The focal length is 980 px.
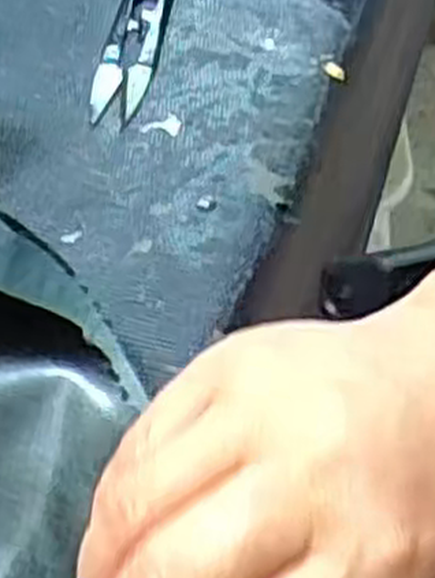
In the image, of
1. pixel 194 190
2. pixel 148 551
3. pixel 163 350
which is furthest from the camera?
pixel 194 190

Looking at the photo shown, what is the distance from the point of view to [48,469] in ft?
0.819

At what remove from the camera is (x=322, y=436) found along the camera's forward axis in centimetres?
19.4

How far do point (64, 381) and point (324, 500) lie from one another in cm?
9.2

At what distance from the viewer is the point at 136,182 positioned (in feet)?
1.101

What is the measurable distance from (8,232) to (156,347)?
0.203 feet

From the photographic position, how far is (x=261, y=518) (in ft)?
0.616

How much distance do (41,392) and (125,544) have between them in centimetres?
7.0

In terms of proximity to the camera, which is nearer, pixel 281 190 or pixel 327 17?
pixel 281 190

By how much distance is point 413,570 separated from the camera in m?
0.188

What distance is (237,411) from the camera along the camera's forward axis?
0.677ft

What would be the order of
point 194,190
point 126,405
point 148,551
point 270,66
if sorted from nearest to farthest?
point 148,551
point 126,405
point 194,190
point 270,66

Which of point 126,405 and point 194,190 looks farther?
point 194,190

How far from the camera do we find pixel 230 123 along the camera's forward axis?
360 millimetres

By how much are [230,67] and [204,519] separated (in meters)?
0.232

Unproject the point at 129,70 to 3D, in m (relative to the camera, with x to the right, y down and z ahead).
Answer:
(-0.034, -0.085, 0.373)

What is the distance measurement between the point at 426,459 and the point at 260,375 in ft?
0.123

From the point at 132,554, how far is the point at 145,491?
12 millimetres

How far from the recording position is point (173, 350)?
0.294 meters

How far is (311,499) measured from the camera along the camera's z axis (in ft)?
0.619

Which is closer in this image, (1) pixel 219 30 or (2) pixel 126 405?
(2) pixel 126 405

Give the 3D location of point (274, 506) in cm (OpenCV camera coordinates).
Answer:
(1.0, 4.0, 18.8)

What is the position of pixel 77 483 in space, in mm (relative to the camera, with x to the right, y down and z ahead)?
(-35, 48, 250)
